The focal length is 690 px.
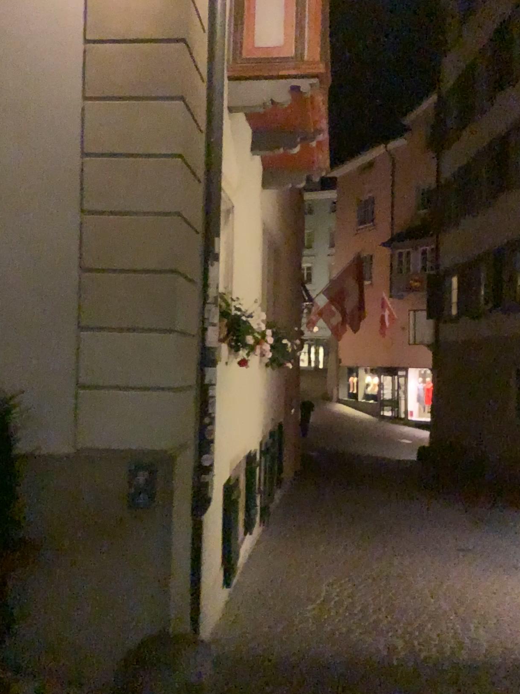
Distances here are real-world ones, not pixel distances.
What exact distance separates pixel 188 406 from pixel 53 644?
1.42 metres

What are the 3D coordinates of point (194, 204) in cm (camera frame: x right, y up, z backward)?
(-35, 76, -365)

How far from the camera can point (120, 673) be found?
3554 millimetres

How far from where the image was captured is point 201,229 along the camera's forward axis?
12.9 ft

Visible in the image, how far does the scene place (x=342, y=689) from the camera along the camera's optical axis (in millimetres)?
4130

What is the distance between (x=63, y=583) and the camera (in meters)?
3.63

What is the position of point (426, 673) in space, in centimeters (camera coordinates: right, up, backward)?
(105, -206, -441)

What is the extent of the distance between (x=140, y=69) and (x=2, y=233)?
1.17 metres

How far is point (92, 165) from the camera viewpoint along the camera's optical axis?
371cm

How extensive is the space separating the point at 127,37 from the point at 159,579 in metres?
2.90

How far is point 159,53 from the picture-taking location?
3.66 meters

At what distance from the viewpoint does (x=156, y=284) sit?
3643 mm

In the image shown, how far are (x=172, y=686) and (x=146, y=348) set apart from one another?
1.66m

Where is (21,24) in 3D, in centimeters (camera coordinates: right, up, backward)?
(-133, 179, -375)

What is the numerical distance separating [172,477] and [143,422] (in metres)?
0.33

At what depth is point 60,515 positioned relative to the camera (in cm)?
364

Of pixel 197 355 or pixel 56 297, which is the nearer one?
pixel 56 297

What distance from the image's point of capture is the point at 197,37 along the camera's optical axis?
12.9ft

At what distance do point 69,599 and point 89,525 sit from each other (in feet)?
1.30
